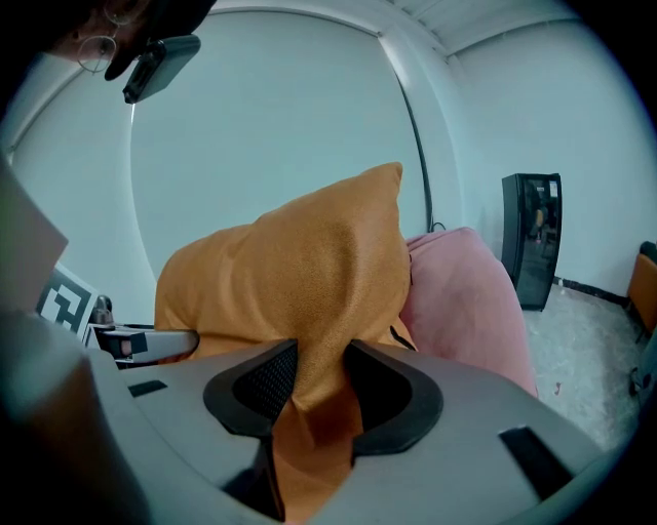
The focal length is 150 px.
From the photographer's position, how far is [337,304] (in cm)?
9.0

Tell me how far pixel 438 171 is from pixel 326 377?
141.0cm

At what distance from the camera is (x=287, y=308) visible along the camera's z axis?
97mm

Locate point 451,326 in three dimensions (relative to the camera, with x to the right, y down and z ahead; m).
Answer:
(0.141, 0.075, 0.141)

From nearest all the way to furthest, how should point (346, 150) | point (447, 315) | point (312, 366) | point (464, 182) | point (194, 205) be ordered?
point (312, 366)
point (447, 315)
point (194, 205)
point (346, 150)
point (464, 182)

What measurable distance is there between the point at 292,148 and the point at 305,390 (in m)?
0.790

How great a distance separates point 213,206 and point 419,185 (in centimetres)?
131.3

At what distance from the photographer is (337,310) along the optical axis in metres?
0.089

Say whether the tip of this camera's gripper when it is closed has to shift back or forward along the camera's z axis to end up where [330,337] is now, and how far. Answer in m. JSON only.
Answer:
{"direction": "back", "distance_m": 0.021}

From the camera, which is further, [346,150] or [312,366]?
[346,150]

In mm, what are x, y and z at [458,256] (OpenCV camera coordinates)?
(171, -6, 168)

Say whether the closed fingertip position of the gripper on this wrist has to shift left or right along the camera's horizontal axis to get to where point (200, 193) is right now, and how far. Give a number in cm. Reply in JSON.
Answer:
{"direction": "left", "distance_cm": 48.4}

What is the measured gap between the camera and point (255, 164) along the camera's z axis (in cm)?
54.1

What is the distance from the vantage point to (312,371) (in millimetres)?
84

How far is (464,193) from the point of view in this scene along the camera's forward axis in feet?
2.908

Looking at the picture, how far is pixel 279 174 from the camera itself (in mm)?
594

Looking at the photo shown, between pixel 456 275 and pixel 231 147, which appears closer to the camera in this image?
pixel 456 275

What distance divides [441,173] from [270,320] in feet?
4.588

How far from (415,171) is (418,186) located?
0.111 meters

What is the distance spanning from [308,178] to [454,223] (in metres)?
1.112

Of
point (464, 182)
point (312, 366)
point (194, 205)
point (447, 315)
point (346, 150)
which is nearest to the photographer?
point (312, 366)

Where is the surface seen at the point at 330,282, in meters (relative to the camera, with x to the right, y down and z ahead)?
(0.001, 0.013, 0.094)

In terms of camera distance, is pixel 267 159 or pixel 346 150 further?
pixel 346 150

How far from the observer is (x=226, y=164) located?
0.490 meters

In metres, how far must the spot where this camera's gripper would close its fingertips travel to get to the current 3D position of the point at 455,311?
0.159

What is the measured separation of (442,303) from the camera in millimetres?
159

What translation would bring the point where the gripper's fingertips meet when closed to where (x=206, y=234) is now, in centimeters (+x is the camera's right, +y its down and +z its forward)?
(-46.5, -15.9, 40.3)
